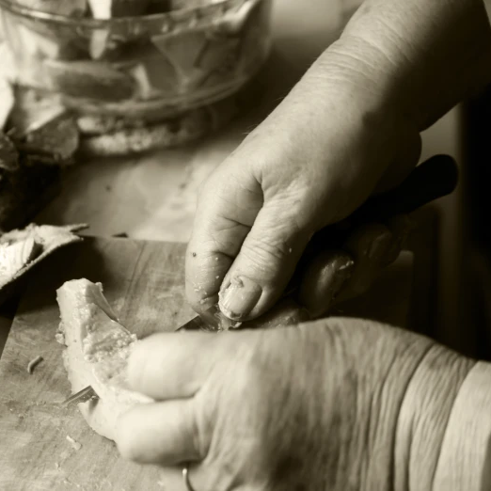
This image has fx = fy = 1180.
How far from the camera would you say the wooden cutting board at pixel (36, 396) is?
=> 51.9 centimetres
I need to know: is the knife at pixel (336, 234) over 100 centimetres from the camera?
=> no
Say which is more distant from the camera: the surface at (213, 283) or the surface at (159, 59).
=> the surface at (159, 59)
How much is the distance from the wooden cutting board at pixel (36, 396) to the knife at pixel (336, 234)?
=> 15.1 centimetres
